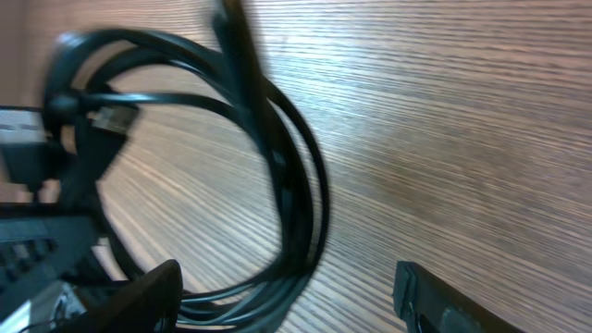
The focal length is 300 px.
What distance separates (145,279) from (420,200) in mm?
145

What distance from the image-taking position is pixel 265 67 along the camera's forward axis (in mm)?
235

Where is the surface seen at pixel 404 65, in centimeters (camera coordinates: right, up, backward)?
(6.5, 5.8, -17.3)

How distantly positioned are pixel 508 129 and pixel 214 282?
0.832ft

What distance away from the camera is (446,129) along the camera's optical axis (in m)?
0.161

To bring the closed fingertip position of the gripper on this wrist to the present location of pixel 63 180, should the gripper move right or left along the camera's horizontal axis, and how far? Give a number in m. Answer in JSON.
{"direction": "left", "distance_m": 0.090}

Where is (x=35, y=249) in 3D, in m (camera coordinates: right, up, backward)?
(-0.098, -0.032, -0.113)

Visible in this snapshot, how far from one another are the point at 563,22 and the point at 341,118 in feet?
0.376

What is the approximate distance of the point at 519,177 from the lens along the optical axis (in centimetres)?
14.3

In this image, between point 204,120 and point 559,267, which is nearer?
point 559,267

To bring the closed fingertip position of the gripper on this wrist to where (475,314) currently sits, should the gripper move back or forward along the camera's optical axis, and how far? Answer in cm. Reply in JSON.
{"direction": "back", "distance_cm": 3.3}

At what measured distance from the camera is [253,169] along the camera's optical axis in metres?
0.244

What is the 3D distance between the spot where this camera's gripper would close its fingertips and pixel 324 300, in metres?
0.129

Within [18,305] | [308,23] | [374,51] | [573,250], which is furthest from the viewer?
[308,23]

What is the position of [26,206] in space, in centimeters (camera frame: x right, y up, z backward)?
(-10.6, -1.6, -11.8)

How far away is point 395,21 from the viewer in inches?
6.94

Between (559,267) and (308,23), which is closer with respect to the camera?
(559,267)

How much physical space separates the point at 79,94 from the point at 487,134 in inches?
6.98

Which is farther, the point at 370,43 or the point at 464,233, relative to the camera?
the point at 370,43

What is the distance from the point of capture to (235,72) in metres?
0.082

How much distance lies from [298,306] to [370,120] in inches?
5.64

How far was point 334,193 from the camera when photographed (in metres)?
0.201

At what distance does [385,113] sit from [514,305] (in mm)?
118

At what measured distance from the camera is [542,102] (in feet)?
0.451

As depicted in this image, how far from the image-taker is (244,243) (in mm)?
252

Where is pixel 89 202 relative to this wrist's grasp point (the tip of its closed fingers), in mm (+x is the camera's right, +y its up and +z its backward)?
(-84, 20, -29)

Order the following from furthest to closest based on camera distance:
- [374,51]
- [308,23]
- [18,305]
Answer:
[308,23], [374,51], [18,305]
